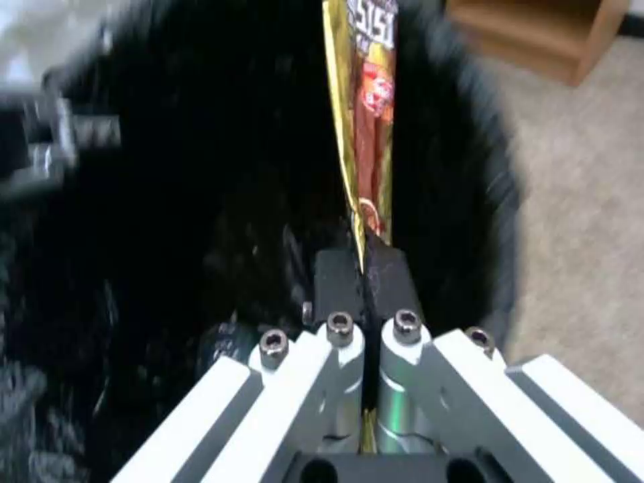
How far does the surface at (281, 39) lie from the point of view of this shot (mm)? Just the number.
226
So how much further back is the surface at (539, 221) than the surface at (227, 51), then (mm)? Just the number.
390
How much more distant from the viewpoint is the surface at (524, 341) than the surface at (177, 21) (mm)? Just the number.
286
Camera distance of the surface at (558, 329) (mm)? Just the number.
498
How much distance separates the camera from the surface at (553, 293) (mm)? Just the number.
530
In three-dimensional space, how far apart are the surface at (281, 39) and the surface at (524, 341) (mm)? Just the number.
480
